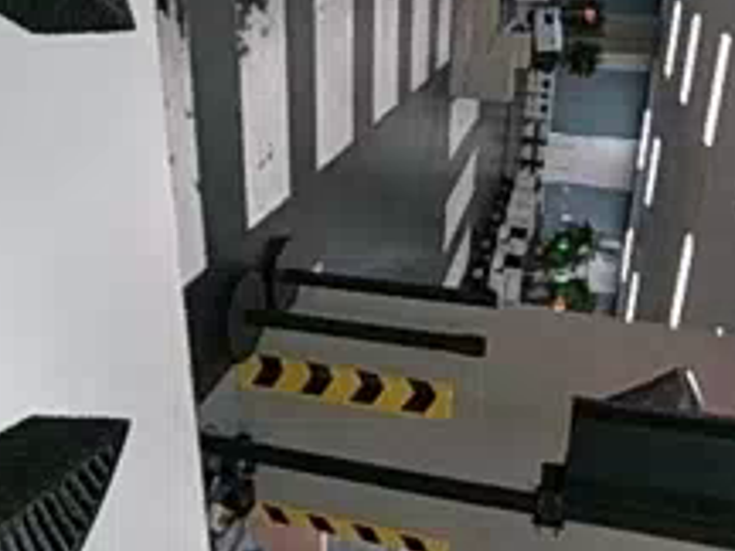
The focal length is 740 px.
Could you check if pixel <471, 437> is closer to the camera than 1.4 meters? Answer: no
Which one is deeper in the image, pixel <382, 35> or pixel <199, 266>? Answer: pixel <382, 35>
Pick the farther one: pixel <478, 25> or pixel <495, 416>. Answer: pixel <478, 25>
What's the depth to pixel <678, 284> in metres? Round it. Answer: 8.7 meters
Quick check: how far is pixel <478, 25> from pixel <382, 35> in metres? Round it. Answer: 2.9 meters
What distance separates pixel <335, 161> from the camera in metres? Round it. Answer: 3.5 meters
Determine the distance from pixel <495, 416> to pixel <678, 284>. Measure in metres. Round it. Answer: 7.0 meters
